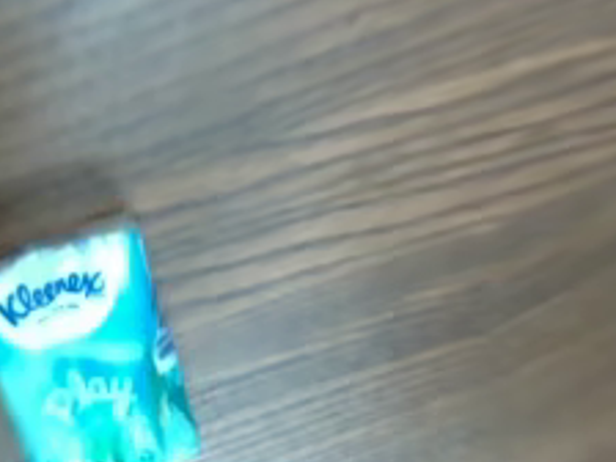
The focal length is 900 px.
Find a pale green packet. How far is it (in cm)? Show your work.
Location: (59, 306)
Endpoints: (0, 393), (171, 341)
Size in pixels = √((171 - 0)² + (393 - 341)²) = 179 px
Physical size ≈ 4.8 cm
Distance from the camera = focal length · physical size / size in pixels = 900 · 4.8 / 179 = 24.1 cm
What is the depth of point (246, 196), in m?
0.280
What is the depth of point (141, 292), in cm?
25.0
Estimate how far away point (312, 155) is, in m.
0.284
